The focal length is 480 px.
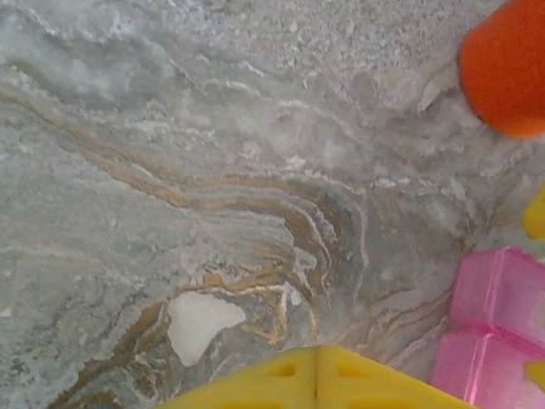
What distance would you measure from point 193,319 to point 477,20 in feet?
0.548

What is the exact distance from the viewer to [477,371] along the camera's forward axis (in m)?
0.136

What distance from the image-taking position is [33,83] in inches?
5.27

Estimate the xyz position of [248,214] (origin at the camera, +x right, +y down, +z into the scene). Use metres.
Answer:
(-0.007, 0.003, 0.147)

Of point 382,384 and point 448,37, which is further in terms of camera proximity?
point 448,37

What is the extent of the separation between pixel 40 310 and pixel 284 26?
11.5 centimetres

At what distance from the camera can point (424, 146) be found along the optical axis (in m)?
0.173

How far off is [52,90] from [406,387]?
0.119 m

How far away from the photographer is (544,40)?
0.488 ft

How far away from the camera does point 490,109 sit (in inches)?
6.96

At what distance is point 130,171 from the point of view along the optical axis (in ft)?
0.452

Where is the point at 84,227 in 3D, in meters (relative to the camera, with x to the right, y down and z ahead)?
(-0.050, 0.006, 0.131)

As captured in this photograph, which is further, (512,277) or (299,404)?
(512,277)

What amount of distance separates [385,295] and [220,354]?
0.188 ft

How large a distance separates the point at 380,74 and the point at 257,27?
48 mm

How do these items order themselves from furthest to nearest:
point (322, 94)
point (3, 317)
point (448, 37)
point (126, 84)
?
1. point (448, 37)
2. point (322, 94)
3. point (126, 84)
4. point (3, 317)

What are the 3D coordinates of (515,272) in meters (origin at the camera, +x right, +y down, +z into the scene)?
(0.079, 0.022, 0.149)

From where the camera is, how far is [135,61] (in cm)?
14.4

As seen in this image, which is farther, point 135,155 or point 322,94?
point 322,94

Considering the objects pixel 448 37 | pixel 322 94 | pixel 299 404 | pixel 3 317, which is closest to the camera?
pixel 299 404

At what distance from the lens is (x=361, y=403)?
0.068m

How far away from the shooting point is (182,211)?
14.0cm

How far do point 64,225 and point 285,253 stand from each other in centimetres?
6.3
